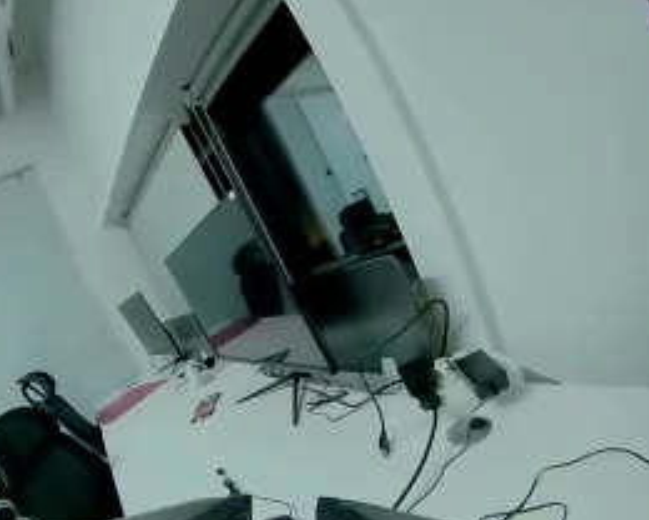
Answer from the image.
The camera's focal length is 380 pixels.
whether the spot at pixel (275, 383) is farther from the viewer than the spot at pixel (575, 386)
Return a boolean.
Answer:
true
distance from camera to the spot at pixel (313, 78)?
Answer:
105.1 cm
Give me the depth of the spot at pixel (28, 341).
Answer:
195.0 cm
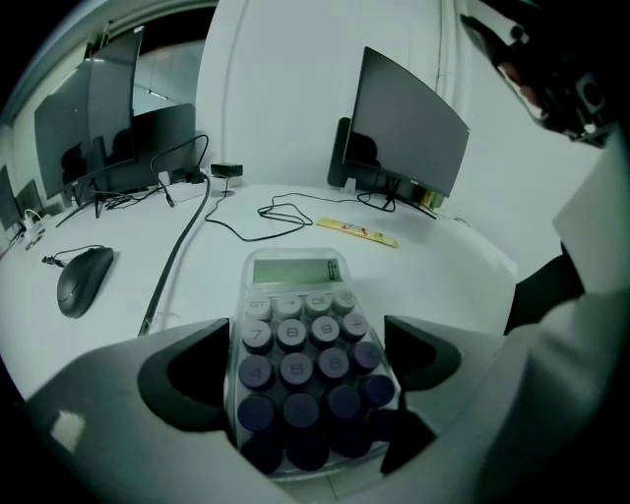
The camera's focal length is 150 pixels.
whether the spot at pixel (270, 173) is farther from the viewer than the dark monitor near (403, 127)
Return a boolean.
Answer:
true
distance from camera to the spot at pixel (275, 158)?
Answer:
50.1 cm
Give me the depth of the spot at pixel (190, 150).
Answer:
32.0 cm
